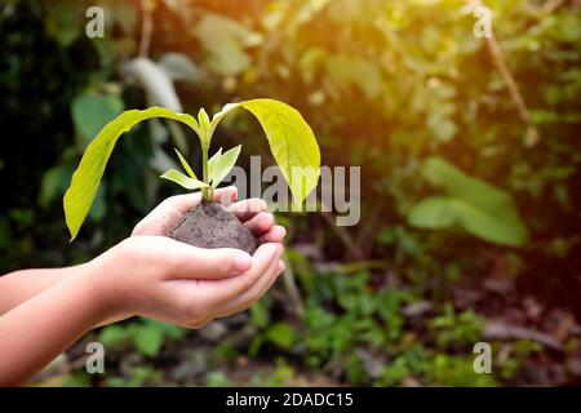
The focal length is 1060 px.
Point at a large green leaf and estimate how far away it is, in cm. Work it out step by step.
Position in the image: (100, 161)
Edges: (65, 217), (154, 107)
Apparent span = √((154 - 65)² + (217 - 107)²) = 141 px
Actual span ≈ 10.2 cm
Distance from the camera = focal length · actual span / apparent span = 1060 · 10.2 / 141 = 76.7 cm
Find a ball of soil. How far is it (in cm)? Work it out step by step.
Position in the image: (213, 229)
Edges: (178, 223), (254, 238)
Apparent span = √((254 - 178)² + (238 - 223)²) = 77 px
Actual span ≈ 5.7 cm
Distance from the camera = focal length · actual span / apparent span = 1060 · 5.7 / 77 = 78.5 cm
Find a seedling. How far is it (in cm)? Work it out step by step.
Position in the image: (217, 167)
Edges: (75, 172), (313, 138)
Apparent span = √((313 - 75)² + (172 - 138)²) = 240 px
Actual span ≈ 17.5 cm
Distance from the camera = focal length · actual span / apparent span = 1060 · 17.5 / 240 = 77.3 cm
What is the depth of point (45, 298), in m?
0.767
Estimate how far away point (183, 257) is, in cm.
73.2
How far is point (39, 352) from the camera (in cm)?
76.5
